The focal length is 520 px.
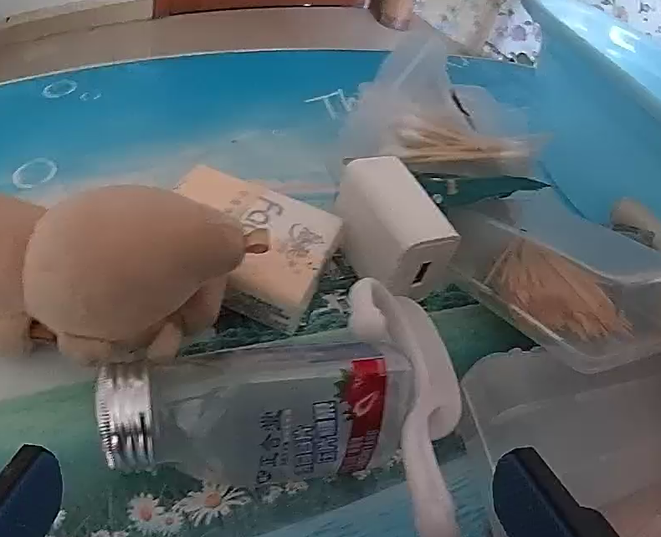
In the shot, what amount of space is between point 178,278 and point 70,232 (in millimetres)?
32

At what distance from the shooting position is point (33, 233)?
127mm

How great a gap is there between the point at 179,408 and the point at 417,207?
0.11 meters

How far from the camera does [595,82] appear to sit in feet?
0.69

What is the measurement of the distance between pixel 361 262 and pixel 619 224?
0.13 m

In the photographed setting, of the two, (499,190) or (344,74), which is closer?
(499,190)

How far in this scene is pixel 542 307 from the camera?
16.6 centimetres

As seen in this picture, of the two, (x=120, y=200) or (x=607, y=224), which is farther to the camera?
(x=607, y=224)

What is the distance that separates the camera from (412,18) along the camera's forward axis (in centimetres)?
181.9

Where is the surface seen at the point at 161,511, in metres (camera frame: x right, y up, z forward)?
(-0.045, -0.067, 0.125)

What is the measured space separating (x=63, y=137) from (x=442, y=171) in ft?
0.59

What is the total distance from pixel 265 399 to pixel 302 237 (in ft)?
0.24

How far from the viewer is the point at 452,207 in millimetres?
183

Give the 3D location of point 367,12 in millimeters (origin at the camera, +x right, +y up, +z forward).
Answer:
(170, 1026, 1879)

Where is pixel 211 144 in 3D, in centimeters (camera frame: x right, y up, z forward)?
(-5.6, 6.1, 23.9)

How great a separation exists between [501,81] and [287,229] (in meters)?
0.30

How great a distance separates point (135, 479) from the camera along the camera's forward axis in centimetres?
12.9

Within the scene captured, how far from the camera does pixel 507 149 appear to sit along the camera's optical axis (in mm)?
221

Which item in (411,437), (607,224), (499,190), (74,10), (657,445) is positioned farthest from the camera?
(74,10)

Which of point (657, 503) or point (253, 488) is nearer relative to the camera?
point (253, 488)

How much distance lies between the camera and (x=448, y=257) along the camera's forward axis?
180 mm

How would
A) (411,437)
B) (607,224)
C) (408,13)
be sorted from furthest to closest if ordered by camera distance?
(408,13)
(607,224)
(411,437)

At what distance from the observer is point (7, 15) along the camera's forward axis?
118.9cm
